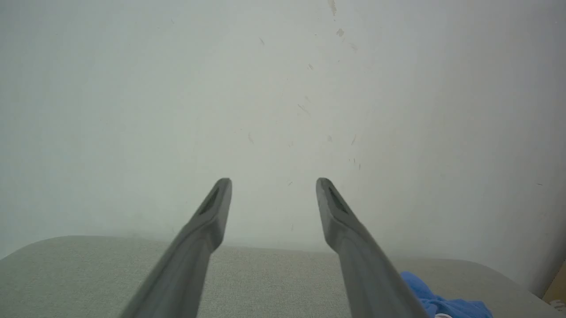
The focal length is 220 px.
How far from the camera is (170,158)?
520 millimetres

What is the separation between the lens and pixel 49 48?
43.4 cm

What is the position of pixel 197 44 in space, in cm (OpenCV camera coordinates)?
(-18.4, -24.0, 47.2)

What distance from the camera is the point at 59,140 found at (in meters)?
0.478

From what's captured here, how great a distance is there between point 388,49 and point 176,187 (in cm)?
62.0

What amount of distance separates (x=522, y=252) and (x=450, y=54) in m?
0.762

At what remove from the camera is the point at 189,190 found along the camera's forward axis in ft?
1.783

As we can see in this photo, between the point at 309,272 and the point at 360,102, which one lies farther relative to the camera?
the point at 360,102

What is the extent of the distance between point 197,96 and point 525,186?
3.286ft

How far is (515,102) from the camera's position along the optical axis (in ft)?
1.907

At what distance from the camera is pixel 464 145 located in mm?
597

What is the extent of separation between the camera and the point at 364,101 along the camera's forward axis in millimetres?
542

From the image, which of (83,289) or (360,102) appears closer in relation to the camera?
(83,289)

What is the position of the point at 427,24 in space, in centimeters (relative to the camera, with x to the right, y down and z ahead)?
(35.7, -31.7, 51.6)

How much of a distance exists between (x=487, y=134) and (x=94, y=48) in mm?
1009

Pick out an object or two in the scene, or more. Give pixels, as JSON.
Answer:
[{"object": "garment", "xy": [437, 302]}]

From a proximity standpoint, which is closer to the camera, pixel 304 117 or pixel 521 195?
pixel 304 117

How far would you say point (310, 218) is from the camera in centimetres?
60.2
